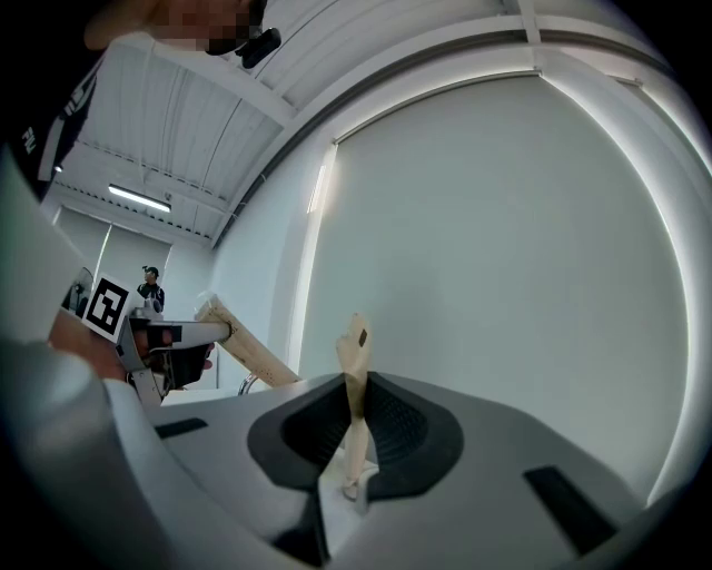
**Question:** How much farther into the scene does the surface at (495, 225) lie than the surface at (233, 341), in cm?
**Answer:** 21.6 centimetres

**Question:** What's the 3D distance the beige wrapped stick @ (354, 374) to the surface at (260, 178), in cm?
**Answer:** 238.0 centimetres

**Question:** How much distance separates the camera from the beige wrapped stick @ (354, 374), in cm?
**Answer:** 9.7 centimetres

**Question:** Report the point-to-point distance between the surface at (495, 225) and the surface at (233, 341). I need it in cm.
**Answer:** 68.2 centimetres

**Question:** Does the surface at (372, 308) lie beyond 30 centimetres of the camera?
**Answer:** yep

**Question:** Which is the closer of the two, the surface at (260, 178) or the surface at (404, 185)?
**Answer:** the surface at (404, 185)

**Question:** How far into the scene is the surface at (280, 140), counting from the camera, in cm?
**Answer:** 119.1 centimetres

